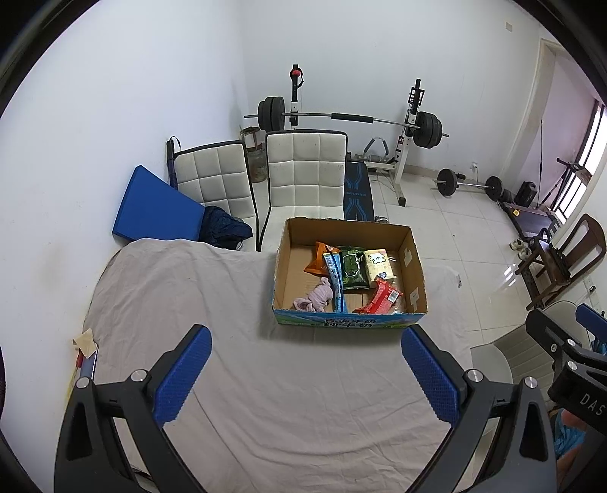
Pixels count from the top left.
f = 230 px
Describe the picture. Two dark gripper arms with blue pads reach over a grey cloth-covered surface towards an open box of colourful packets, with chairs and barbells behind.
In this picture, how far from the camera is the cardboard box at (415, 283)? ~20.0 in
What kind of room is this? It is a white-walled room with a tiled floor and home exercise equipment.
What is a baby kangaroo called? A joey
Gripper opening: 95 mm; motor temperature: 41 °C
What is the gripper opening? The gripper opening is 95 mm.
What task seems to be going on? The robot seems to be handling the items in the open box, perhaps packing or unpacking them.
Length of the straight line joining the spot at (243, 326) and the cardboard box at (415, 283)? ~16.7 in
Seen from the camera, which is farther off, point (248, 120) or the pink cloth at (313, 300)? point (248, 120)
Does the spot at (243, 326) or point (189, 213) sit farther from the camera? point (189, 213)
